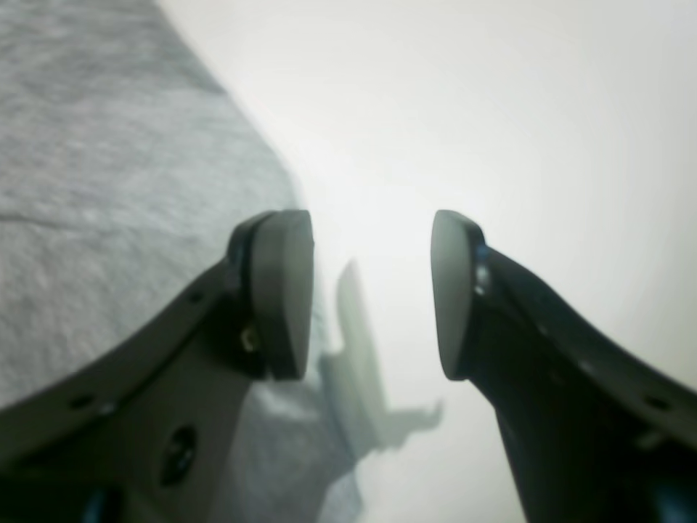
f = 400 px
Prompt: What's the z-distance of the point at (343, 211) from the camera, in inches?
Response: 8 in

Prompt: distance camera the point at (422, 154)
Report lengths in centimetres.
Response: 21 cm

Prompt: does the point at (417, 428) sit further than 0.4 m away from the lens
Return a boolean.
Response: false

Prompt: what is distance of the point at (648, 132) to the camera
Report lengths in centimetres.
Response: 25 cm

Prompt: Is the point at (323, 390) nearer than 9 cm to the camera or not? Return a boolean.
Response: false

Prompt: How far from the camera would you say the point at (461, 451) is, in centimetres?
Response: 22 cm

